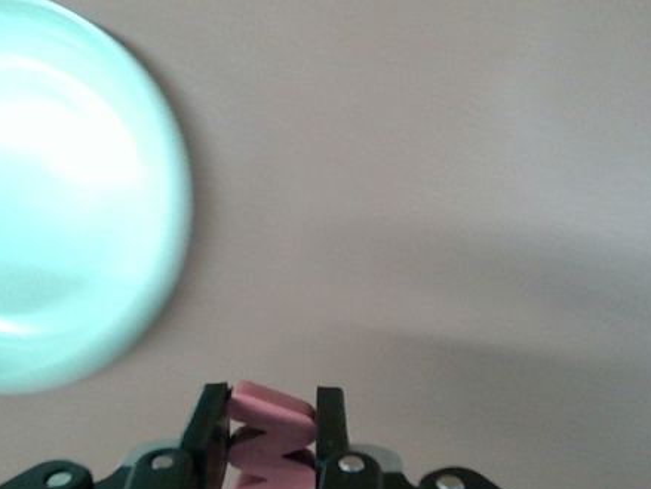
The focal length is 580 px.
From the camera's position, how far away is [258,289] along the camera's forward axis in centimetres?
31.0

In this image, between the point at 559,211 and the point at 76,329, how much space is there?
10.34 inches

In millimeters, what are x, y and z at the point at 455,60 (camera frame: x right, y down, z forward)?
(68, -97, 300)

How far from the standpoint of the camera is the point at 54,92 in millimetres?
290

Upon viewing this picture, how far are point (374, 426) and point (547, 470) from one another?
9.9cm

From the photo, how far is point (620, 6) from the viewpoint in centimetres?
29.9

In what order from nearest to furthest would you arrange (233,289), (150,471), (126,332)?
(150,471) → (126,332) → (233,289)

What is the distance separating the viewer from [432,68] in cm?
30.0

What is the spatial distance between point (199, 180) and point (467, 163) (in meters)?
0.143

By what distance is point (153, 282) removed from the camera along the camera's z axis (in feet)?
0.951

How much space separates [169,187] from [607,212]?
230 mm

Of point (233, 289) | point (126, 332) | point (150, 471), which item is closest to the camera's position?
point (150, 471)

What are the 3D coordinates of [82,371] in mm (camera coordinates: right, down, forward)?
(-122, 64, 287)

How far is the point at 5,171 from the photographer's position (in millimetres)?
295

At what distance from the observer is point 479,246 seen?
31.0 centimetres

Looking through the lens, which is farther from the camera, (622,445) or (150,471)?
(622,445)

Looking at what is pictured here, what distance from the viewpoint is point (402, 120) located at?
302 mm

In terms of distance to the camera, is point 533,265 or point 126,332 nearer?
point 126,332

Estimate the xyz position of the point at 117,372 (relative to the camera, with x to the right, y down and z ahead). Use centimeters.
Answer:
(-11.4, 7.0, 31.3)

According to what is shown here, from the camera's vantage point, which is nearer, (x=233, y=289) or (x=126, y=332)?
(x=126, y=332)

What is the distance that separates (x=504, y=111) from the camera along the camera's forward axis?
0.994ft

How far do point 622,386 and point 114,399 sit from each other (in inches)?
10.91

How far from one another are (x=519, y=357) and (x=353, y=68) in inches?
7.05
